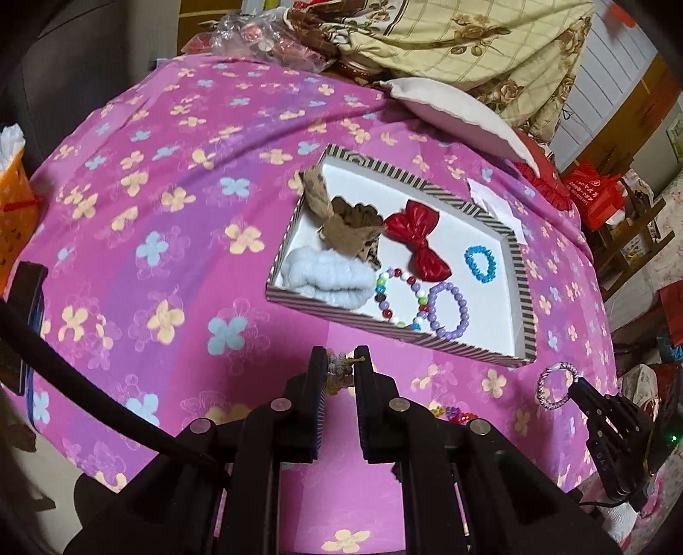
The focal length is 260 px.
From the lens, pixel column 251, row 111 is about 37.6 centimetres away.
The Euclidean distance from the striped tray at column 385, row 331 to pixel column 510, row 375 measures 20.3 centimetres.
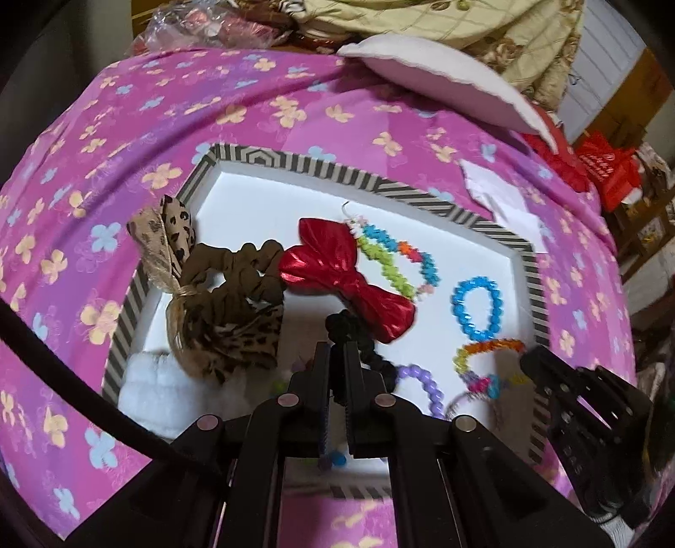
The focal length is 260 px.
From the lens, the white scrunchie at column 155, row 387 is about 10.5 centimetres away.
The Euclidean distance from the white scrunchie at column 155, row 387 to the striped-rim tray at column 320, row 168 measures 19.6 centimetres.
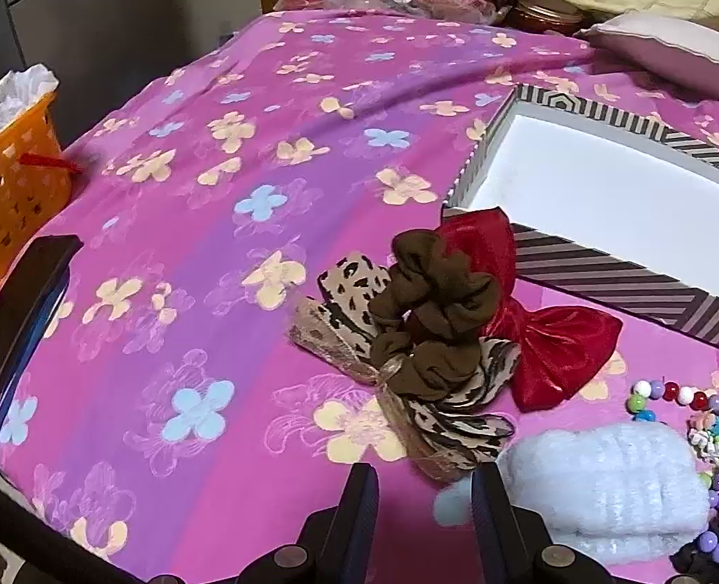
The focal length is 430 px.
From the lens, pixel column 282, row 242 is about 27.7 centimetres away.
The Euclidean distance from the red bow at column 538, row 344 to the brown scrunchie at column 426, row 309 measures 6.8 centimetres.
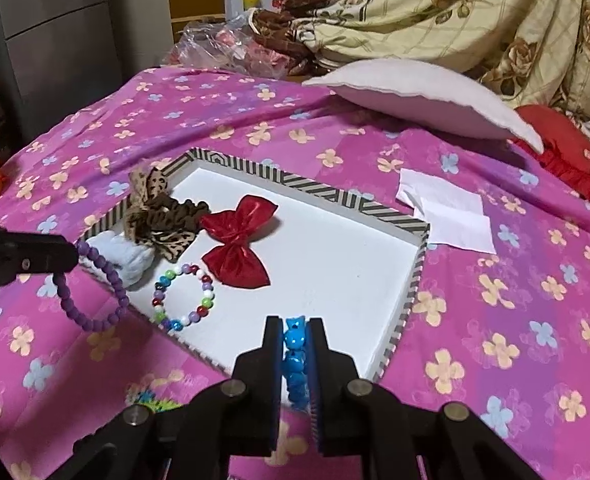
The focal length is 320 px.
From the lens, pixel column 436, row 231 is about 34.8 centimetres away.
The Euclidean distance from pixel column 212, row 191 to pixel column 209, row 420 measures 36.5 centimetres.
